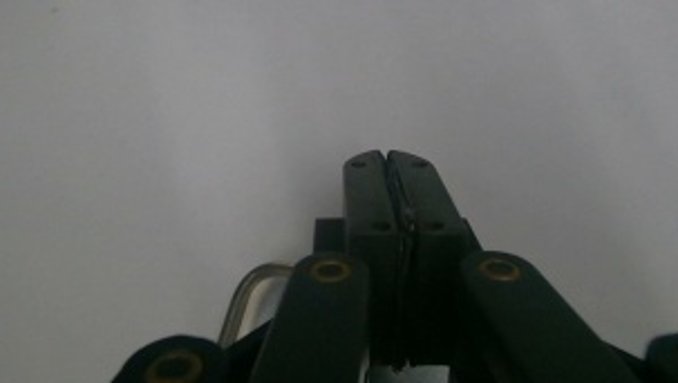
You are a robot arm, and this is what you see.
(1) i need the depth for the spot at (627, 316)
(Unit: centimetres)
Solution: Looking through the camera, the spot at (627, 316) is about 11.7 cm away.
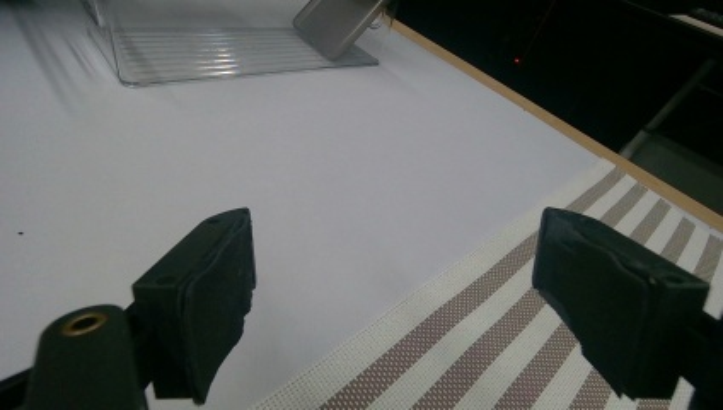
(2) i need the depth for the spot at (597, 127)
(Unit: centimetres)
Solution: Looking through the camera, the spot at (597, 127) is about 145.4 cm away.
